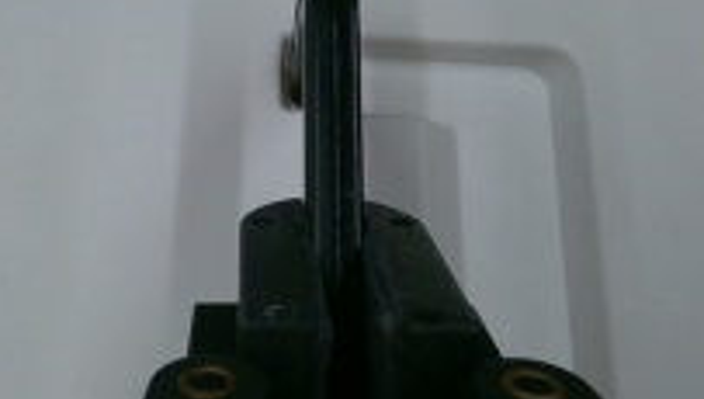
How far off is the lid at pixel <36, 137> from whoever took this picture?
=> 13.6 cm
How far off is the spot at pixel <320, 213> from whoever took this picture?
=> 9.4 cm
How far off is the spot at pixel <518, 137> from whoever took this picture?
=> 16.8 cm
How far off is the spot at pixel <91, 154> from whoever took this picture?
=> 13.7 cm
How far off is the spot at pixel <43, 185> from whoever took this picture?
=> 13.3 cm
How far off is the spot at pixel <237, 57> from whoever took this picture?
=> 15.2 cm
